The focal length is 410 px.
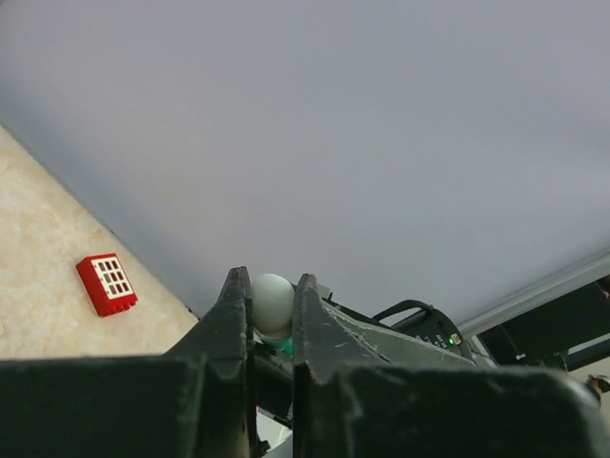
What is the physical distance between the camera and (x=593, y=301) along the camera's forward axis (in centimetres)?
94.4

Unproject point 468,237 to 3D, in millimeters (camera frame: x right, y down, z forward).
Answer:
(310, 16, 809)

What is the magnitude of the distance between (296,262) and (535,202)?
45.6cm

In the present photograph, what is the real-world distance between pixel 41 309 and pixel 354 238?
0.551m

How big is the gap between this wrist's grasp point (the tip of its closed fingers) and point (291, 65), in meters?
0.613

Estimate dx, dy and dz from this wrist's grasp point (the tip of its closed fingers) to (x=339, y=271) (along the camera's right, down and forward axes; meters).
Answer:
(0.081, 0.068, 0.708)

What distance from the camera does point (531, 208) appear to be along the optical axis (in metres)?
0.777

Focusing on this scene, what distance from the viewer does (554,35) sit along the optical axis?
0.653 metres

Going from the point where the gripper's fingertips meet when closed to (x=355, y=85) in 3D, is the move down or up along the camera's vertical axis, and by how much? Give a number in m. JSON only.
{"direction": "up", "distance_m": 0.260}

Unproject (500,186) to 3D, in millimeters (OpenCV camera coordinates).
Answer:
(350, -76, 763)

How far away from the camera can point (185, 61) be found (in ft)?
2.267

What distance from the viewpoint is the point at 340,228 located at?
0.815 metres

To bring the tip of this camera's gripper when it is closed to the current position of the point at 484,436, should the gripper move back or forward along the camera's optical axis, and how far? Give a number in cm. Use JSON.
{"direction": "back", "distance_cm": 11.7}

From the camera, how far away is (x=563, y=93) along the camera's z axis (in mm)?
689

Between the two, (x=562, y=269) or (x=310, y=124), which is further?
(x=562, y=269)

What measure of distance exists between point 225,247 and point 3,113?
49.2 centimetres

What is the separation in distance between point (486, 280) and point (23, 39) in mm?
977

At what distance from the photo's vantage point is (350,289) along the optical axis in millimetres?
875

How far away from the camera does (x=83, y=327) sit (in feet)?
2.018

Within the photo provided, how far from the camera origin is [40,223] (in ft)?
2.134

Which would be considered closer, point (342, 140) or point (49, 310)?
point (49, 310)

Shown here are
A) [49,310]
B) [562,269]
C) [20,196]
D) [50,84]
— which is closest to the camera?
[49,310]

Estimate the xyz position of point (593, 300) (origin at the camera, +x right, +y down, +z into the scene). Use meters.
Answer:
(0.630, 0.156, 0.943)

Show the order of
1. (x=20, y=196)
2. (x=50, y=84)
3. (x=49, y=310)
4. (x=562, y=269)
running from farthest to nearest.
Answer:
(x=562, y=269), (x=50, y=84), (x=20, y=196), (x=49, y=310)

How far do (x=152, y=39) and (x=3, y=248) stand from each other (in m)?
0.411

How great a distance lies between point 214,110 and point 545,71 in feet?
1.788
